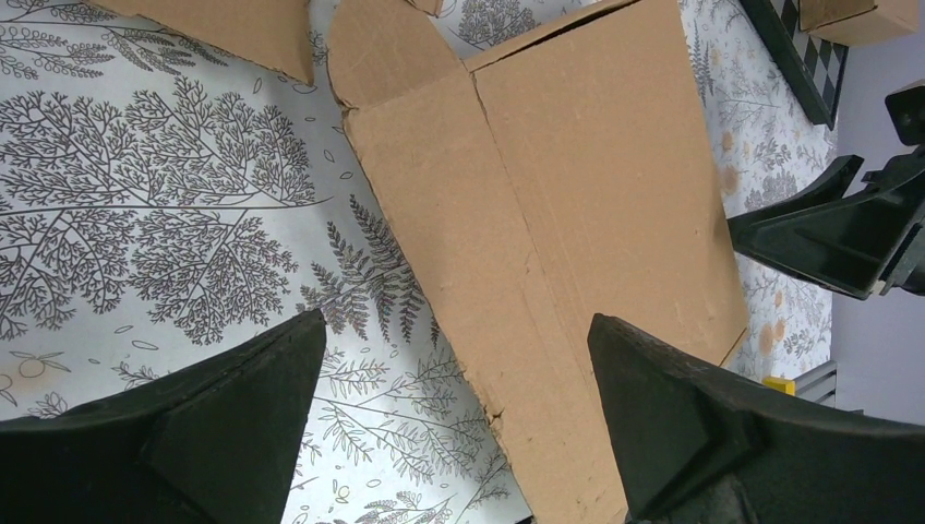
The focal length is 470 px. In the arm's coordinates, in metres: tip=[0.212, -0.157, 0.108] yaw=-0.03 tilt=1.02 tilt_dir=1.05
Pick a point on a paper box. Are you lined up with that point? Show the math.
Paper box: pixel (531, 146)
Where the gripper would land if it went straight down: (336, 301)
Offset right in the image ≈ 0.071 m
Offset up in the image ≈ 0.073 m
Image right, in the arm's axes = (cos(yaw), sin(yaw)) = (cos(-0.03), sin(-0.03)) = (1.000, -0.030)
Image up, in the arm's axes = (-sin(yaw), cos(yaw)) = (0.030, 1.000)
Move = offset right × image right + offset up × image up = 0.071 × (1.000, -0.030) + 0.073 × (0.030, 1.000) = (0.073, 0.071) m
New position = tip + move = (0.212, -0.157) + (0.073, 0.071) = (0.285, -0.086) m
Length of the move = √(0.073² + 0.071²) = 0.102 m
Lined up (within 0.02 m)? 0.102 ≥ 0.02, so no
